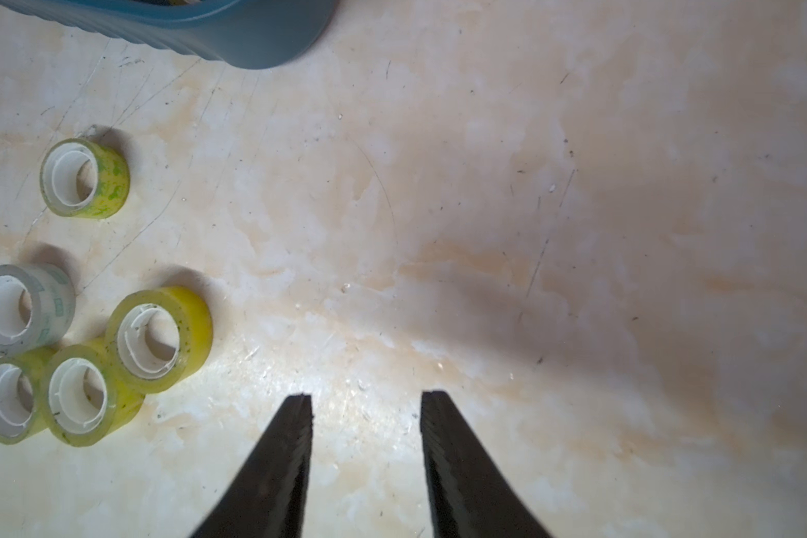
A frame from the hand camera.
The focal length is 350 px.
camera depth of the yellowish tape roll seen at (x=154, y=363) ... 18 cm
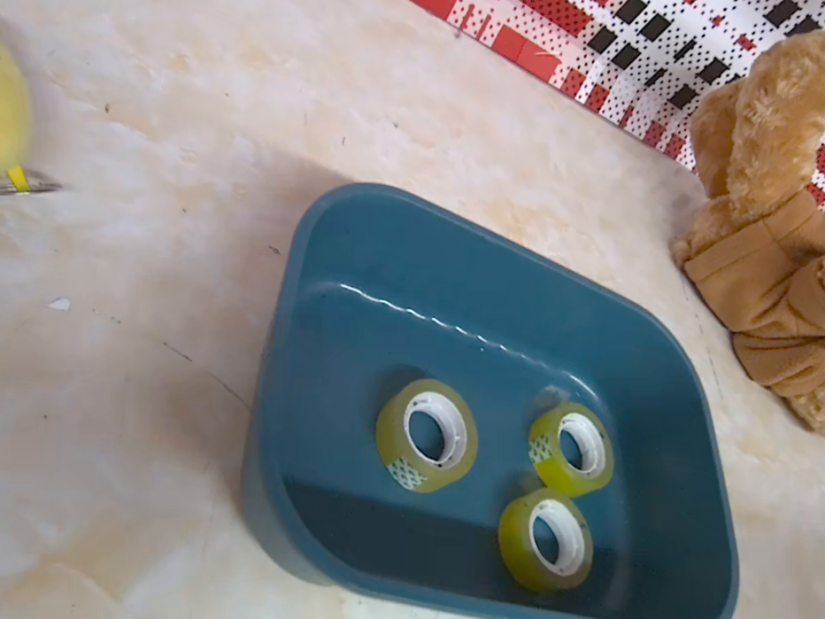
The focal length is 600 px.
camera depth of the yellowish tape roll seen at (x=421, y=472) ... 27 cm
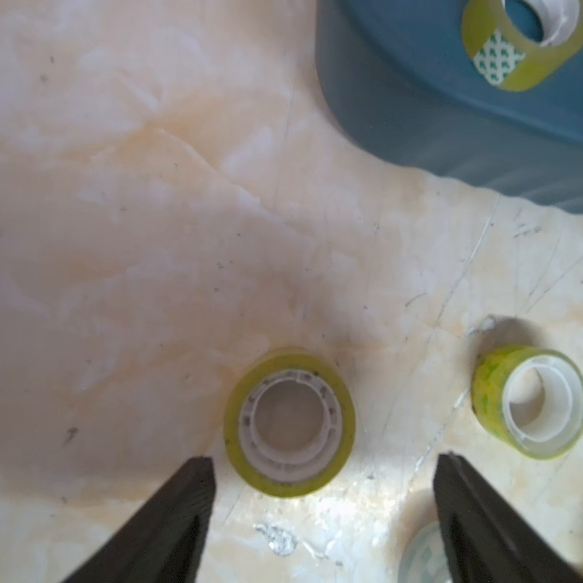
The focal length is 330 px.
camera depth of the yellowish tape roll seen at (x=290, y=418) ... 13 cm
